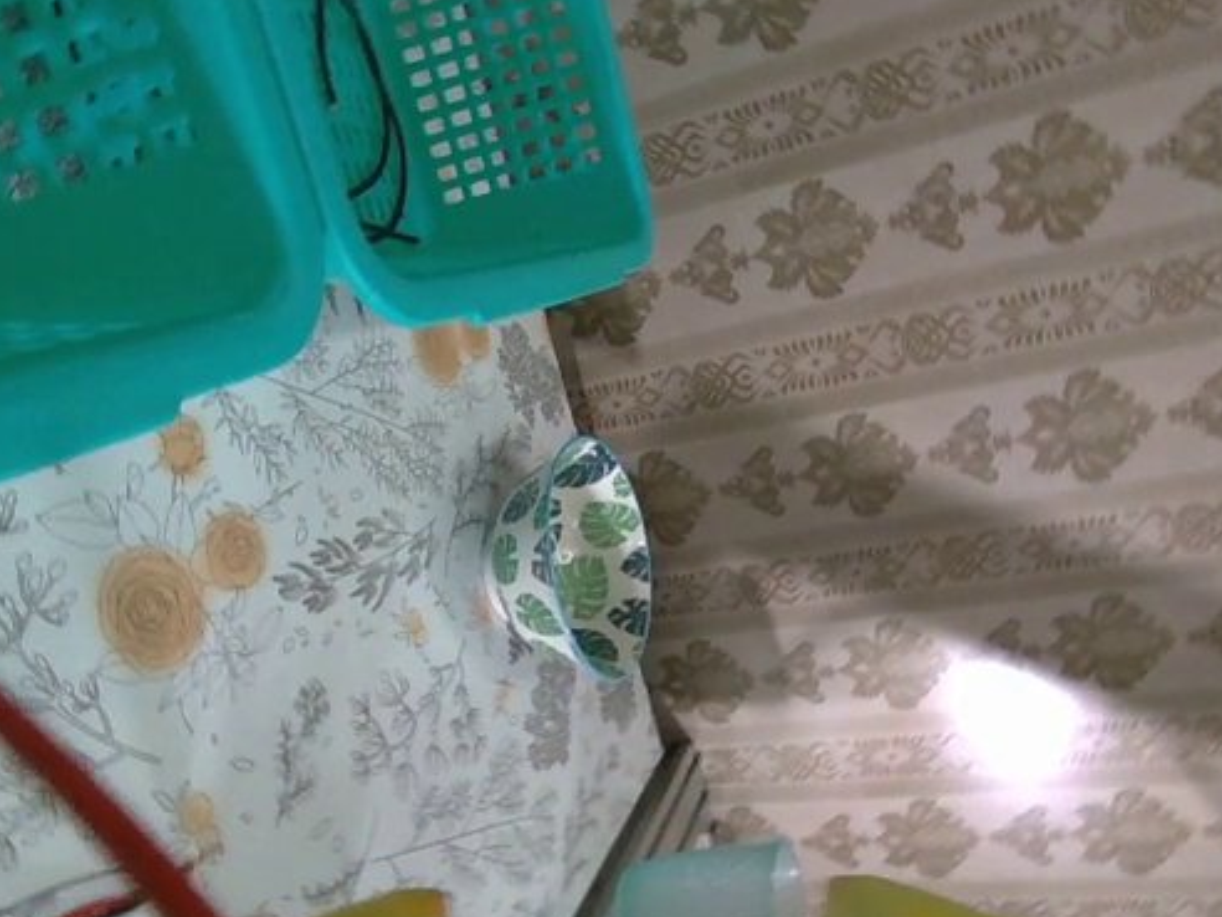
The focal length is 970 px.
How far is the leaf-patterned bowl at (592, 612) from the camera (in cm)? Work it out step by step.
True span ≈ 10.4 cm
Opposite edges: (561, 449), (572, 658)
Span in pixels = √((572 - 561)² + (658 - 449)²) = 209 px
Depth = focal length × true span / span in pixels = 970 × 10.4 / 209 = 48.3 cm
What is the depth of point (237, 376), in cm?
19.8
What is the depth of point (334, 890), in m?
0.356
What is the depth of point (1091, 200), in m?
0.525
